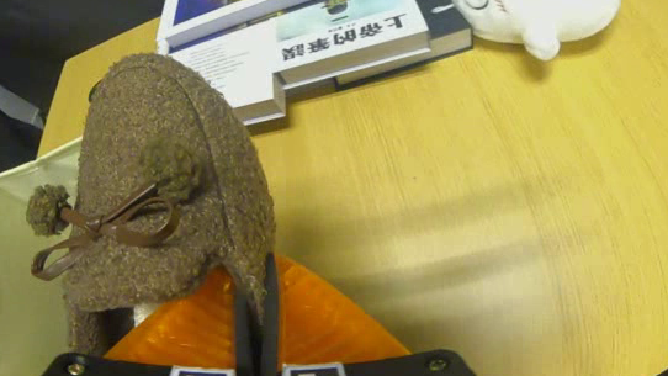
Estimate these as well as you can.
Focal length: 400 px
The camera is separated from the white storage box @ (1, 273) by 30.0 cm.
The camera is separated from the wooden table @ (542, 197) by 34.8 cm.
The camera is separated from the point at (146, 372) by 7.4 cm.
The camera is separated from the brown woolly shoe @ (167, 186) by 12.8 cm.
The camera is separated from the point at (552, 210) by 34.2 cm.
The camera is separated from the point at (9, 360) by 26.7 cm.
